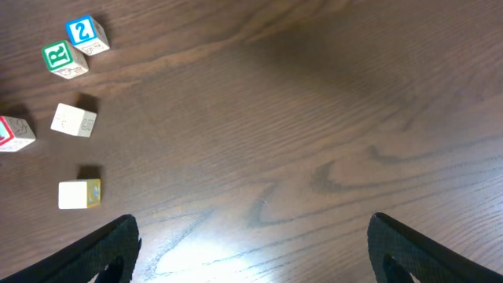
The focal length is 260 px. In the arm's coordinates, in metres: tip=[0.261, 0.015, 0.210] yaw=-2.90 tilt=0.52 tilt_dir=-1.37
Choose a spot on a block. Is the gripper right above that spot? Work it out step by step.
Block: pixel (16, 133)
Where the gripper would land: (244, 185)
Error right in the image ≈ -0.259 m
Error up in the image ≈ 0.059 m
Image right, in the arm's axes = (cos(yaw), sin(yaw)) = (cos(-2.90), sin(-2.90)) = (-0.971, -0.239)
Image up, in the arm's axes = (-sin(yaw), cos(yaw)) = (0.239, -0.971)
Move = error right × image right + error up × image up = -0.259 × (-0.971, -0.239) + 0.059 × (0.239, -0.971) = (0.266, 0.005) m
New position = tip + move = (0.261, 0.015) + (0.266, 0.005) = (0.527, 0.020) m
Distance to move = √(0.266² + 0.005²) = 0.266 m
Lined up (within 0.02 m)? 0.266 ≥ 0.02, so no
